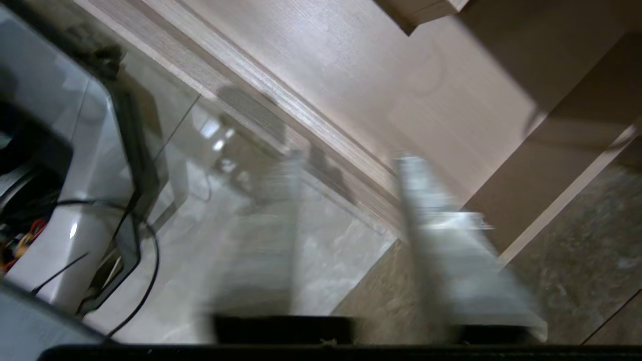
more distant of the point at (604, 116) / the point at (518, 264) ... The point at (518, 264)
depth separation the point at (432, 95) to the point at (168, 144) ... 223 mm
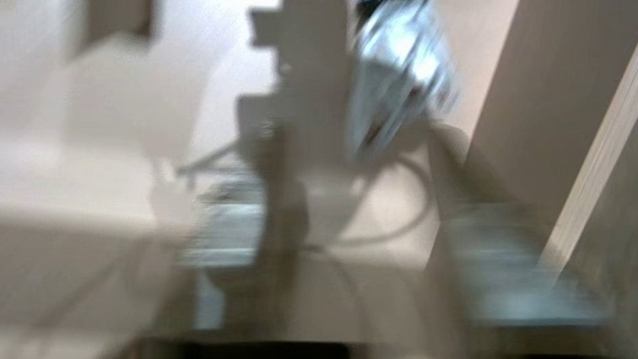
more distant of the point at (398, 282) / the point at (89, 265) ... The point at (398, 282)
depth separation the point at (88, 76) to the point at (333, 203) ... 63 mm
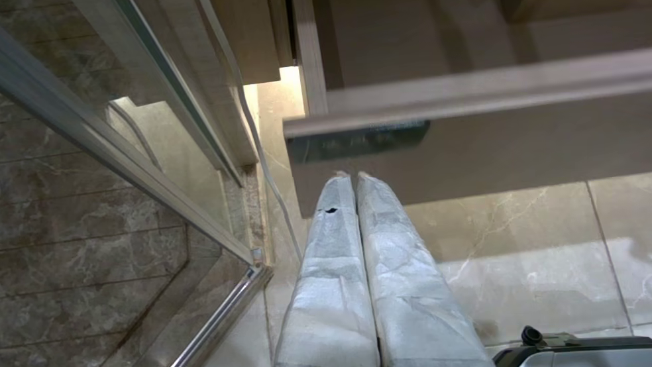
more distant of the point at (508, 247) / the point at (605, 28) ... The point at (508, 247)
depth separation the point at (462, 40) to the point at (61, 216) ... 151 mm
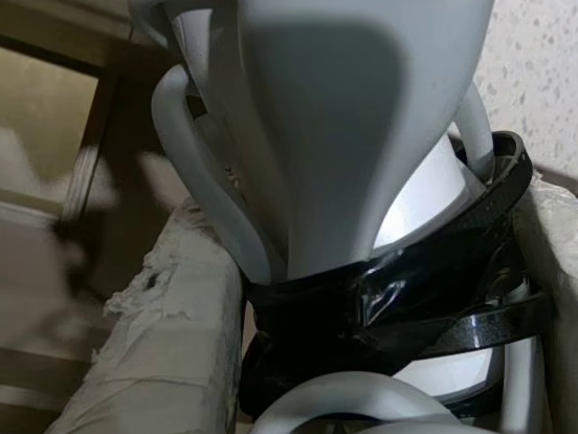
more distant of the point at (538, 14) / the point at (14, 345) ... The point at (14, 345)
depth separation the point at (80, 200) to the point at (136, 217) ... 108 mm
